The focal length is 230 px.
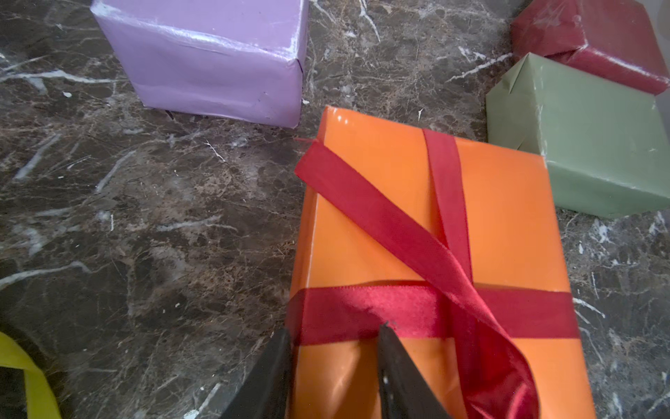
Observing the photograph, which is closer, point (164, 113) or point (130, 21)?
point (130, 21)

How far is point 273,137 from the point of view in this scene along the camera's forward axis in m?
0.231

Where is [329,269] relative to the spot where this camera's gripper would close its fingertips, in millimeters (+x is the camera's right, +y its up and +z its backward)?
(-1, 27, -2)

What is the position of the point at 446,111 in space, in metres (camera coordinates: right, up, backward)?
(0.141, 0.112, -0.288)

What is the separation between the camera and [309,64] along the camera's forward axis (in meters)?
0.266

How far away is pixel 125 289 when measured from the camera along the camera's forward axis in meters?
0.173

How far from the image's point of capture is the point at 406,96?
0.926ft

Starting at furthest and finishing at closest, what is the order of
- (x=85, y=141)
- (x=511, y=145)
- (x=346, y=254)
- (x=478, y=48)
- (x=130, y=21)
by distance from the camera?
(x=478, y=48)
(x=511, y=145)
(x=85, y=141)
(x=130, y=21)
(x=346, y=254)

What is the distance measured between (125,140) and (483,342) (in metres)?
0.282

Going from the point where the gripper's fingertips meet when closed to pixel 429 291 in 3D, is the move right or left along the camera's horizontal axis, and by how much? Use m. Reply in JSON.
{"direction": "right", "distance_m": 0.042}

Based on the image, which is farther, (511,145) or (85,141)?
(511,145)

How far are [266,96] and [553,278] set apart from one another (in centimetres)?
21.9

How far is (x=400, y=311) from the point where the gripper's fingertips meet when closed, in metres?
0.030

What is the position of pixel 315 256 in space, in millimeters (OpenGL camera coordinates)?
(-7, -19, -99)

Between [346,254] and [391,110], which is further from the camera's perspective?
[391,110]

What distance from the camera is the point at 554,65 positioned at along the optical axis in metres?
0.250

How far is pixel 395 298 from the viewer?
0.097 meters

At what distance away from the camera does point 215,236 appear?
0.195 meters

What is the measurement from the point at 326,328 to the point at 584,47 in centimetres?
38.0

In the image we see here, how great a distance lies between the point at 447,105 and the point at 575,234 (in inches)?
8.17

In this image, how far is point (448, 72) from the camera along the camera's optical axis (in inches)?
12.15

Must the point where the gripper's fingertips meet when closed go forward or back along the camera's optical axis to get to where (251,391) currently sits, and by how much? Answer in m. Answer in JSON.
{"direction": "back", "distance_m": 0.030}

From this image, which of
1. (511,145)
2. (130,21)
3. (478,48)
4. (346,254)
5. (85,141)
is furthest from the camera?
(478,48)

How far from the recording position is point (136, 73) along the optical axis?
0.584 ft

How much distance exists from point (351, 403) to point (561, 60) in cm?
38.9

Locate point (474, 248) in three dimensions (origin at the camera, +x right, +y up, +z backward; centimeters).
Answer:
(6.8, -1.7, -11.2)

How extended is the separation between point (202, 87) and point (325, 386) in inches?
8.26
